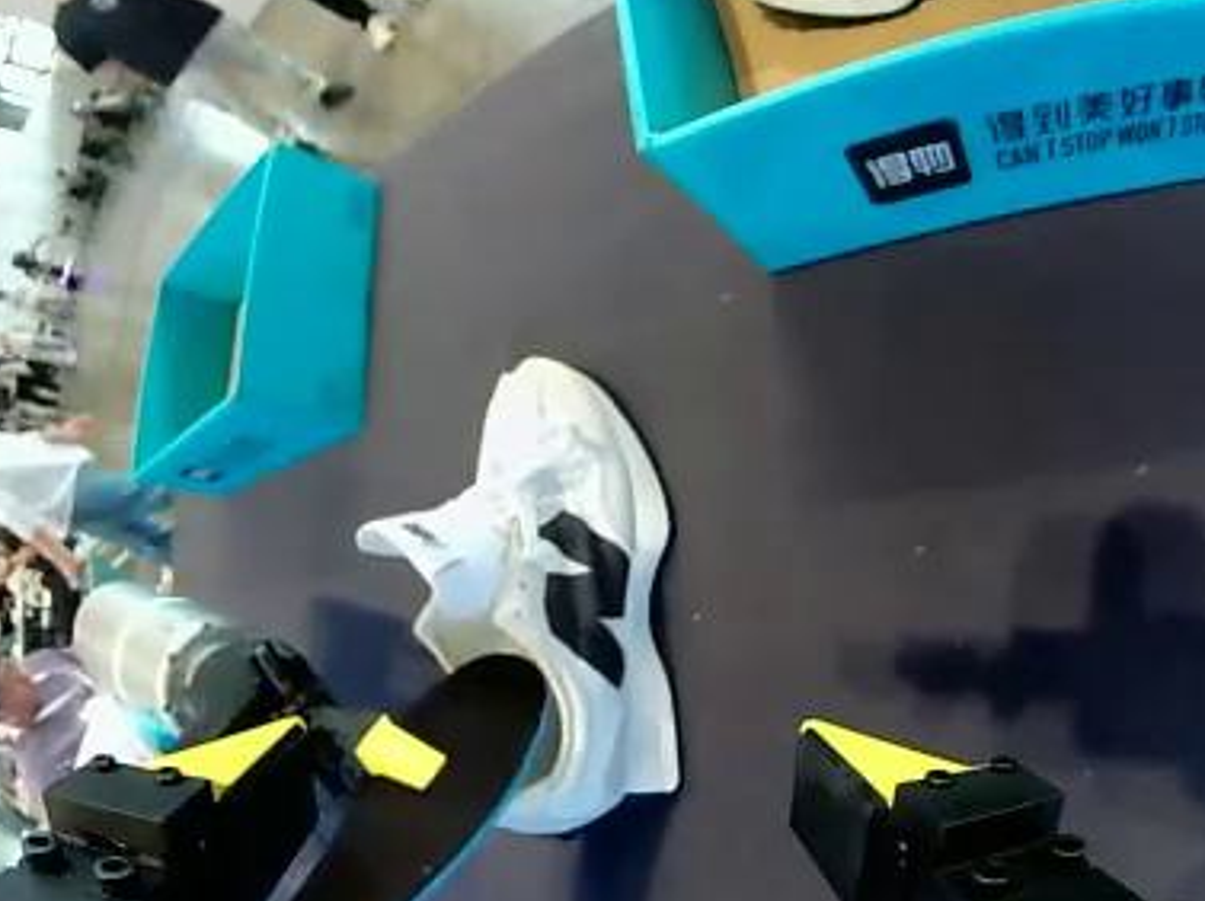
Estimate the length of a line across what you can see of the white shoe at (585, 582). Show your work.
True span ≈ 14.9 cm
Edges: (436, 658), (667, 541)
Span in pixels = √((667 - 436)² + (658 - 541)²) = 259 px
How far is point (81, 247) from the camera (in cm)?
526.7
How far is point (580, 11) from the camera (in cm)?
169.3
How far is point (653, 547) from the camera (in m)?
0.391
